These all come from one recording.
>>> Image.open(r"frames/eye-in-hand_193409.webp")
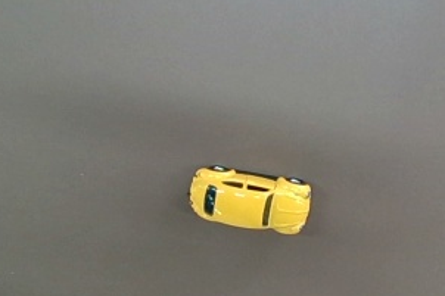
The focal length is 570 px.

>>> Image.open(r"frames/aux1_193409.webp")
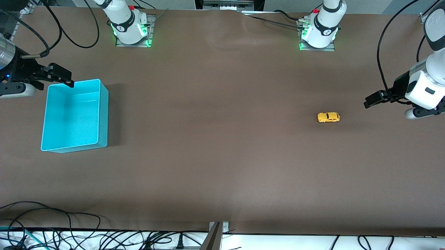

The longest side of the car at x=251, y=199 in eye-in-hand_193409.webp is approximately 10.6cm.
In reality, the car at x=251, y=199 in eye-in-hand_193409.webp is 4.6cm wide.
